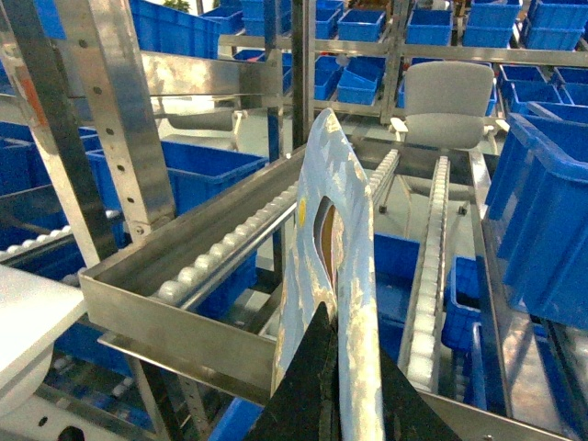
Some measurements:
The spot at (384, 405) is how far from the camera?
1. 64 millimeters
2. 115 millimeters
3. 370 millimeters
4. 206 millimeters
1
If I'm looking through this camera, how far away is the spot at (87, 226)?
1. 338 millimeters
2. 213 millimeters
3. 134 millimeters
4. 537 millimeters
4
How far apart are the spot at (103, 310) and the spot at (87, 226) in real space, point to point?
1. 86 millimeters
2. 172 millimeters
2
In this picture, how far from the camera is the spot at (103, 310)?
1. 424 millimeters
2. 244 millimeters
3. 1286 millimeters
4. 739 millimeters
1
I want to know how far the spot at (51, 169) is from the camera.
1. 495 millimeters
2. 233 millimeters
1
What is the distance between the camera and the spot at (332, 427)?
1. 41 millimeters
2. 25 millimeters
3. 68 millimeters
3
